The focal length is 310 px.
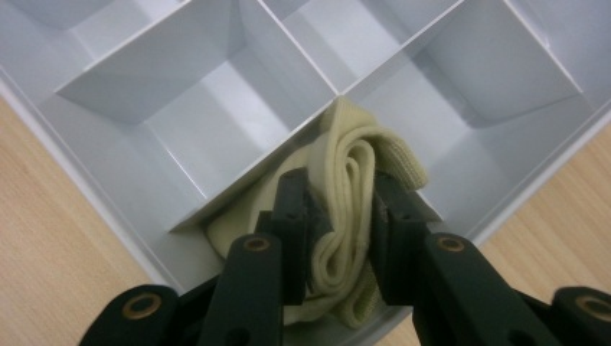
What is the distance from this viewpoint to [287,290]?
0.074 meters

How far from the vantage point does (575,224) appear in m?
0.176

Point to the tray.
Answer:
(238, 80)

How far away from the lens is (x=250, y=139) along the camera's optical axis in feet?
0.533

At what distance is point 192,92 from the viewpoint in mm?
162

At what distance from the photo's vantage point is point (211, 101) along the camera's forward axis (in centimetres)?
16.2

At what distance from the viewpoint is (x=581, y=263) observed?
17.5 cm

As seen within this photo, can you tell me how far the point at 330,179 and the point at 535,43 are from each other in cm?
10.8

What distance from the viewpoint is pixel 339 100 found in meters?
0.092

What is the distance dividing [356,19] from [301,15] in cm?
3.1

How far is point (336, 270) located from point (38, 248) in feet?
0.509

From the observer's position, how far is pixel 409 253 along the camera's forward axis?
0.236ft

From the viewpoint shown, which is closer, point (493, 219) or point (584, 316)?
point (584, 316)

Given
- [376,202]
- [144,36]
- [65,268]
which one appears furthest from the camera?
[65,268]

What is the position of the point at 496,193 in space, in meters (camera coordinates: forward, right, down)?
(0.104, 0.064, 0.007)

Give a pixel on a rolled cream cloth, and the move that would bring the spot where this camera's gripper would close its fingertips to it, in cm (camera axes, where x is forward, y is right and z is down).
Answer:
[353,156], offset (-2.2, 0.5, -1.1)

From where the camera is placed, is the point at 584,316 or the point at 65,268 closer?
the point at 584,316

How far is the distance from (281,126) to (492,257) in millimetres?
135

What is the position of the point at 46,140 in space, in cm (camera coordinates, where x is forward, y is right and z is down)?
(8.1, -6.7, -0.8)
